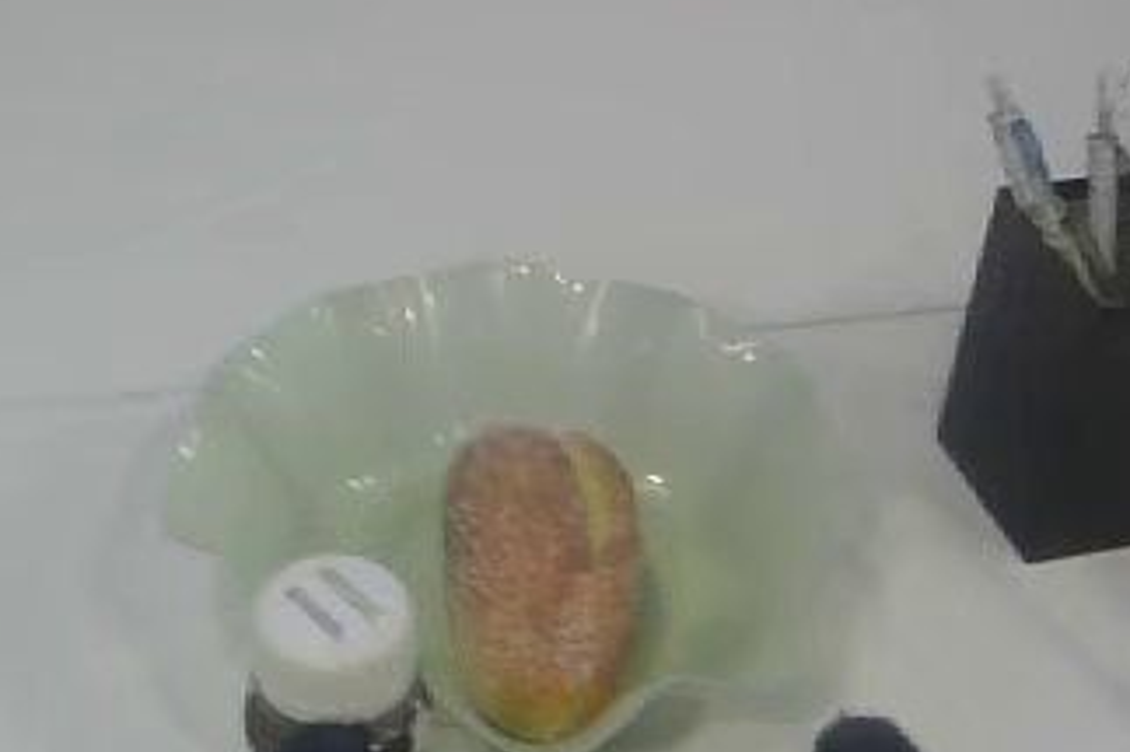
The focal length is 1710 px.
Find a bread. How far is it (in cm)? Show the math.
Pixel: (540, 508)
Edges: (446, 584), (638, 584)
Size in the image = 638 − 446 = 192 px
True size ≈ 5.7 cm
Depth = focal length × true size ÷ size in the image = 1710 × 5.7 ÷ 192 = 50.8 cm
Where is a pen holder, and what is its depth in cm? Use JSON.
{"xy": [1100, 403], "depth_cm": 55.3}
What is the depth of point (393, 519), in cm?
58.7
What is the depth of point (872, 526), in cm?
60.4
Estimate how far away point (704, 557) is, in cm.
57.9
